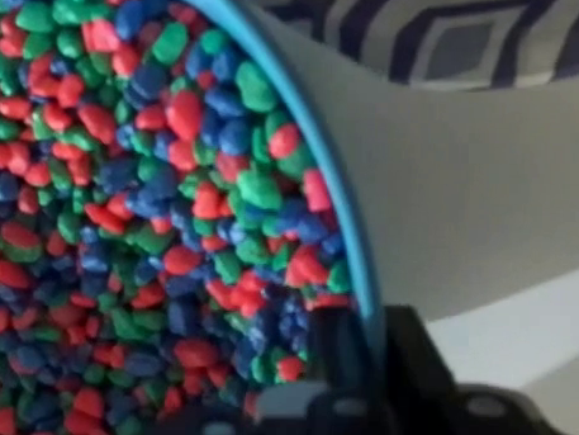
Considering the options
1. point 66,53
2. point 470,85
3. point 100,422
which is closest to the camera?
point 470,85

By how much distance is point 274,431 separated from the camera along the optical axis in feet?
0.424

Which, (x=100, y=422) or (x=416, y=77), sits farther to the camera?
(x=100, y=422)

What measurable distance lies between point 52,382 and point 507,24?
0.448 feet

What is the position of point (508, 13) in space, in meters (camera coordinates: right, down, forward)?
(0.041, -0.039, 0.186)

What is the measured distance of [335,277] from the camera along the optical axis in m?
0.185

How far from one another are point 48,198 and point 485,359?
11.4 centimetres

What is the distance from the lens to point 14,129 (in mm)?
221

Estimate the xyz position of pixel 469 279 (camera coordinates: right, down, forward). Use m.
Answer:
(0.043, 0.015, 0.231)

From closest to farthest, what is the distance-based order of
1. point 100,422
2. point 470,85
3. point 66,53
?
1. point 470,85
2. point 66,53
3. point 100,422

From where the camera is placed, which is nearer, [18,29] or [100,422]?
[18,29]

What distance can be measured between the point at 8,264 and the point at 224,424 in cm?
12.6

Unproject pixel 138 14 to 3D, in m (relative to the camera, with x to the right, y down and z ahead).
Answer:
(-0.031, -0.042, 0.194)

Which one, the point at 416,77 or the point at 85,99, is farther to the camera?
the point at 85,99

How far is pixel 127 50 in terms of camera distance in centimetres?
19.7

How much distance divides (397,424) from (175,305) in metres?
0.079

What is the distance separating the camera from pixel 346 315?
16.3 centimetres

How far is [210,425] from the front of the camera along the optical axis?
11.9 centimetres

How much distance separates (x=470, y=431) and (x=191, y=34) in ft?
0.351

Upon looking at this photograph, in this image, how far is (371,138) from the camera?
23.3 centimetres

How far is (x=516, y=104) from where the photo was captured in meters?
0.218

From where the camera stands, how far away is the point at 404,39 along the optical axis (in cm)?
18.8

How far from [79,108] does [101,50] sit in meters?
0.015
